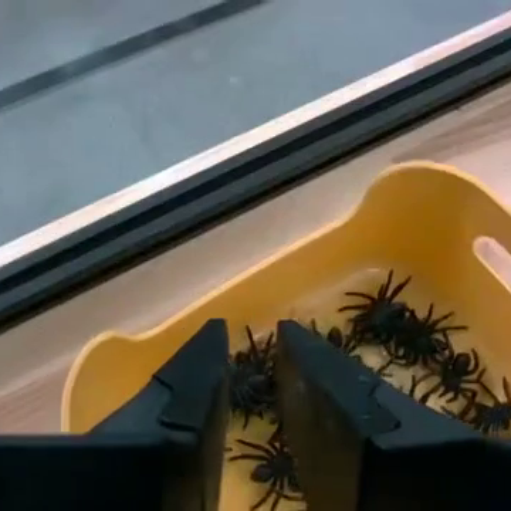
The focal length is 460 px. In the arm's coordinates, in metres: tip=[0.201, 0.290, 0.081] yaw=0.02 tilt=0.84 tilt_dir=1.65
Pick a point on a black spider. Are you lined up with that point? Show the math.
Black spider: at (250, 393)
Going straight down, the gripper lands at: (251, 400)
Gap right in the picture ≈ 0.000 m
Gap up in the picture ≈ 0.002 m
Picture right, in the arm's axes = (cos(yaw), sin(yaw)) = (cos(0.02), sin(0.02)) = (1.000, 0.020)
Picture up, in the arm's axes = (-sin(yaw), cos(yaw)) = (-0.020, 1.000)
Move = gap right * picture right + gap up * picture up = 0.000 * (1.000, 0.020) + 0.002 * (-0.020, 1.000) = (0.000, 0.002) m
New position = tip + move = (0.201, 0.290) + (0.000, 0.002) = (0.201, 0.292) m
Length of the move = sqrt(0.000^2 + 0.002^2) = 0.002 m
Lined up (within 0.02 m)? 0.002 < 0.02, so yes
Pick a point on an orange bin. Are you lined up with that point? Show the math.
Orange bin: at (435, 213)
Going straight down, the gripper lands at: (251, 400)
Gap right in the picture ≈ 0.069 m
Gap up in the picture ≈ 0.058 m
Picture right, in the arm's axes = (cos(yaw), sin(yaw)) = (cos(0.02), sin(0.02)) = (1.000, 0.020)
Picture up, in the arm's axes = (-sin(yaw), cos(yaw)) = (-0.020, 1.000)
Move = gap right * picture right + gap up * picture up = 0.069 * (1.000, 0.020) + 0.058 * (-0.020, 1.000) = (0.068, 0.059) m
New position = tip + move = (0.201, 0.290) + (0.068, 0.059) = (0.269, 0.349) m
Length of the move = sqrt(0.068^2 + 0.059^2) = 0.090 m
Lined up (within 0.02 m)? 0.090 >= 0.02, so no
